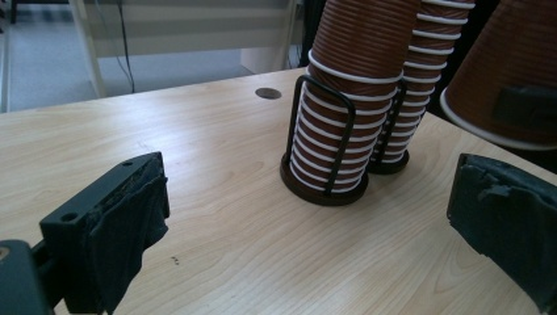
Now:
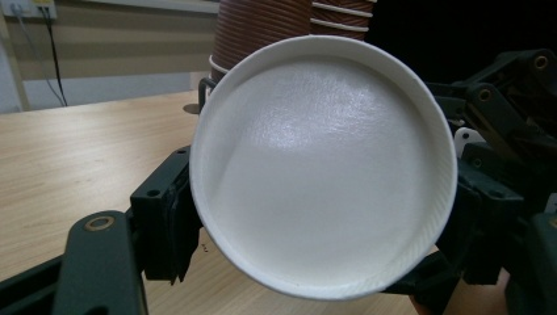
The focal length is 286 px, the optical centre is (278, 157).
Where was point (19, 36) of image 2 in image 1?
[95, 16]
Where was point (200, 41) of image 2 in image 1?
[254, 17]
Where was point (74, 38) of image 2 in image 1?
[140, 17]
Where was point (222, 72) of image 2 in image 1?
[325, 71]
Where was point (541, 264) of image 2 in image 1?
on the gripper
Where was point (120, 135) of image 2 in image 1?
[204, 119]
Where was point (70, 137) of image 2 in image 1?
[163, 120]
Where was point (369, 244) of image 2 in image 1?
hidden
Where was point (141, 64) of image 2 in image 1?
[198, 42]
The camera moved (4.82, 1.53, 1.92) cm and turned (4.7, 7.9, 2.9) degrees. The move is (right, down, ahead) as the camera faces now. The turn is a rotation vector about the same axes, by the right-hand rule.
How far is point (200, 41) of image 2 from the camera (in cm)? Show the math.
In image 1: (254, 17)
Lens distortion: small
Corrected for the turn = (254, 17) rotated by (-4.7, -7.9, -2.9) degrees = (209, 45)
Disparity in x = 209 - 200 = 9 px, too small to triangulate
Depth by eye: about 176.8 cm
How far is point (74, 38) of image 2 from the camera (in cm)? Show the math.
In image 1: (140, 17)
Lens distortion: small
Corrected for the turn = (140, 17) rotated by (-4.7, -7.9, -2.9) degrees = (87, 43)
Disparity in x = 87 - 74 = 13 px
Pixels from centre = 87 - 278 = -191 px
Depth = (focal length * move right - pixels from centre * move ahead) / disparity = (286 * 4.82 - (-191) * 1.92) / 13 = (1378.52 - (-366.72)) / 13 = 1745.24 / 13 = 134.2 cm
